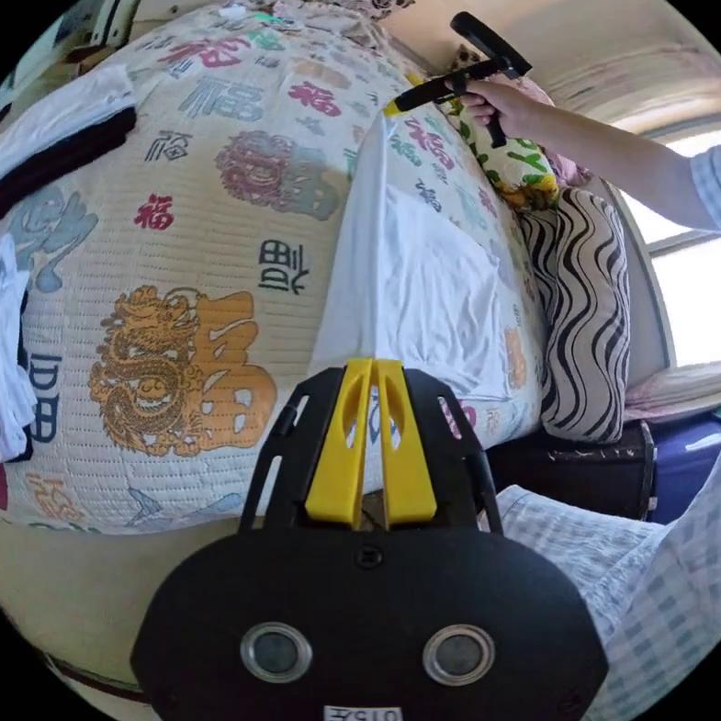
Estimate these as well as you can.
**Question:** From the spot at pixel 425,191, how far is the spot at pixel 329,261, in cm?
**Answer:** 37.7

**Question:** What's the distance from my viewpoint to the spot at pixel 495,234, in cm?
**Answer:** 75.5

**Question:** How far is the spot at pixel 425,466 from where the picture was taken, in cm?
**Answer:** 7.2

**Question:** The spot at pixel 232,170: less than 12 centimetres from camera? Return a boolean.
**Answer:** false

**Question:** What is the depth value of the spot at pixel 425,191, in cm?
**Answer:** 52.6

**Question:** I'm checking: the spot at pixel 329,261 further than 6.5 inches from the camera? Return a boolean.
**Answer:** true

